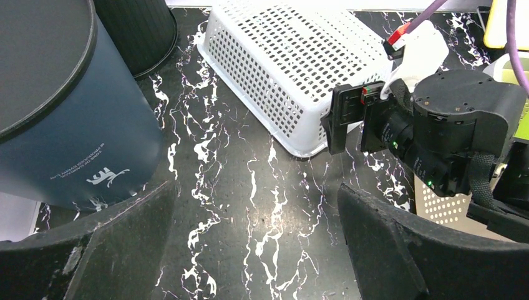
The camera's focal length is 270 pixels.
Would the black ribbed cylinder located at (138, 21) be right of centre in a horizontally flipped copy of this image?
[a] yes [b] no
[a]
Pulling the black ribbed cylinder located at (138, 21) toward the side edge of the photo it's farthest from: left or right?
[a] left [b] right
[b]
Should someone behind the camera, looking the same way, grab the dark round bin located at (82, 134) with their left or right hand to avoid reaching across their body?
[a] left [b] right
[a]
